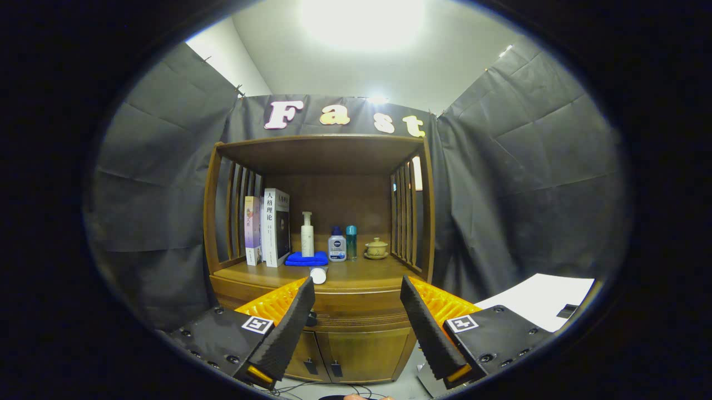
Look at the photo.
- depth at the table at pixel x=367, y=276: 0.427 metres.
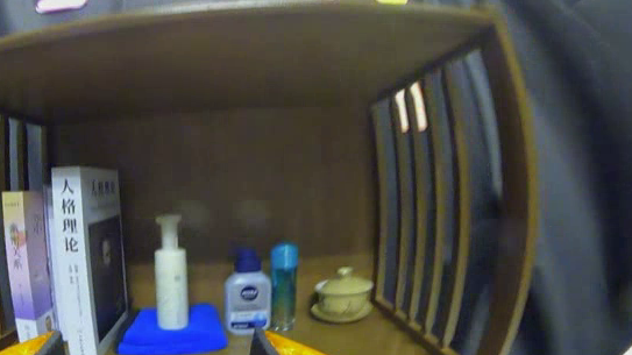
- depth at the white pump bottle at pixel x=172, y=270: 0.447 metres.
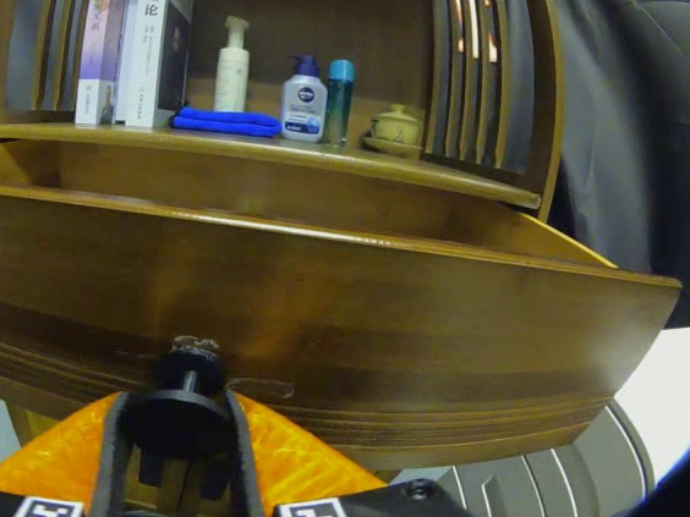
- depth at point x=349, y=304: 0.144 metres.
